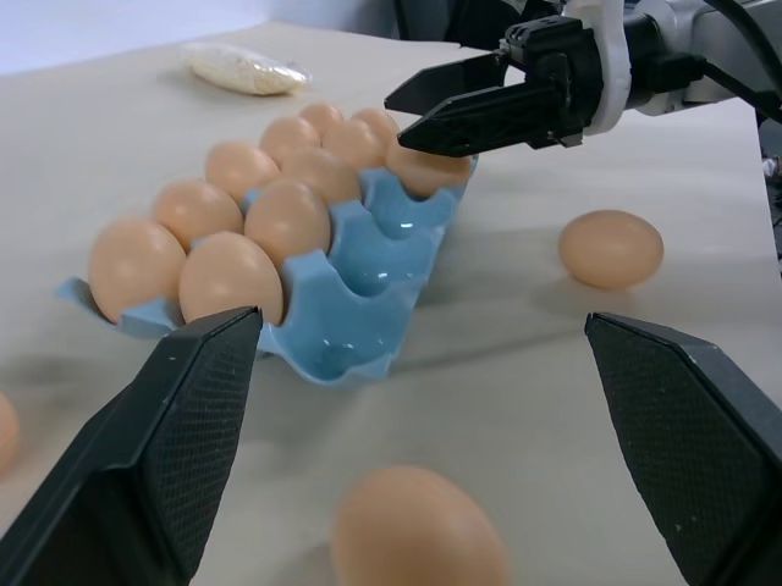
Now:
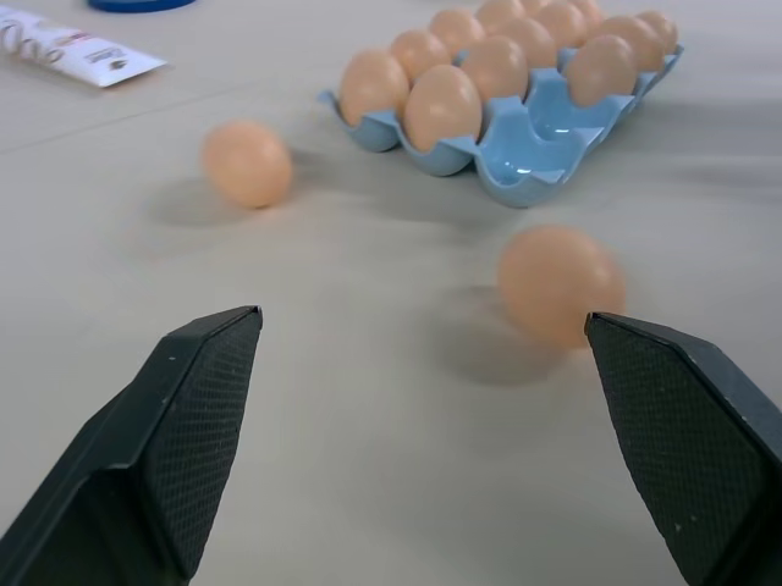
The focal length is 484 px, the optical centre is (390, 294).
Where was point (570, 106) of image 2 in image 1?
[383, 243]
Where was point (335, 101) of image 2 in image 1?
[86, 290]
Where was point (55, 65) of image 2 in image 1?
out of view
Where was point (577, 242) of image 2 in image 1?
[427, 507]
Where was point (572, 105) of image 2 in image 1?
[385, 241]
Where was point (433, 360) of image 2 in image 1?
out of view
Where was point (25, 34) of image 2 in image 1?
out of view
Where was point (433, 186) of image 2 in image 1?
hidden
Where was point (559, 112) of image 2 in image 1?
[372, 252]
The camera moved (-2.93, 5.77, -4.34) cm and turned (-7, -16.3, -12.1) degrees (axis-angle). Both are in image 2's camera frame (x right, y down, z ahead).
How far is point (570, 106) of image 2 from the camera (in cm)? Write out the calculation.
Match in image 1: (383, 243)
Lens distortion: small
Corrected for the turn = (383, 243) rotated by (7, 16.3, 12.1) degrees = (543, 194)
Parallax in y = 194 − 106 = 88 px
Pixels from centre = 194 − 294 = -100 px
Depth = (focal length × move down − pixels from centre × move ahead) ÷ parallax = (484 × 5.77 − (-100) × (-4.34)) ÷ 88 = (2792.68 − 434) ÷ 88 = 2358.68 ÷ 88 = 26.8 cm
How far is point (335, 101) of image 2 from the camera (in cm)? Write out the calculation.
Match in image 1: (86, 290)
Lens distortion: small
Corrected for the turn = (86, 290) rotated by (7, 16.3, 12.1) degrees = (261, 191)
Parallax in y = 191 − 101 = 90 px
Pixels from centre = 191 − 294 = -103 px
Depth = (focal length × move down − pixels from centre × move ahead) ÷ parallax = (484 × 5.77 − (-103) × (-4.34)) ÷ 90 = (2792.68 − 447.02) ÷ 90 = 2345.66 ÷ 90 = 26.1 cm
